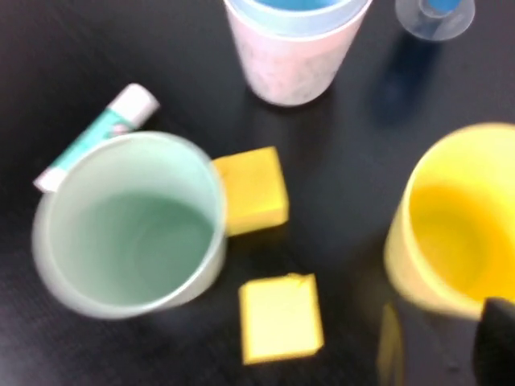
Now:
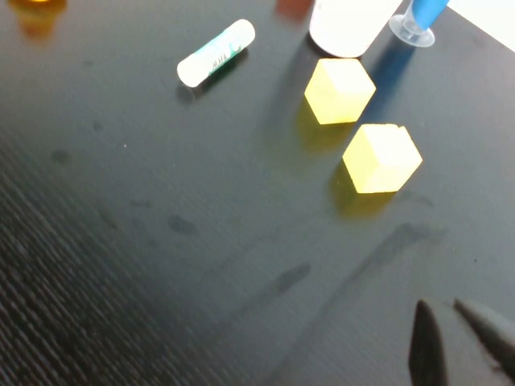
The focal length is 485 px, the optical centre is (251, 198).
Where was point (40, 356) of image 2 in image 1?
out of view
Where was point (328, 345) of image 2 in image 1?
out of view
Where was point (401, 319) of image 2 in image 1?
out of view
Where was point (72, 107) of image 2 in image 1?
out of view
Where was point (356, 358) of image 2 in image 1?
out of view
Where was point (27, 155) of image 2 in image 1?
out of view
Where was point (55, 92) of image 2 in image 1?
out of view
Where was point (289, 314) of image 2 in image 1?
out of view
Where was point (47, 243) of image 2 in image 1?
out of view
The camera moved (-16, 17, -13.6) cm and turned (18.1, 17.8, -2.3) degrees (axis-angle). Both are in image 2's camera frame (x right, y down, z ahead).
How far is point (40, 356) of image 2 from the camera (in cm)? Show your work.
In image 1: out of view, so can't triangulate
Depth by eye ≈ 22.9 cm
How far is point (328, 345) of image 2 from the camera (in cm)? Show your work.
In image 1: out of view, so can't triangulate
Depth by eye ≈ 27.3 cm
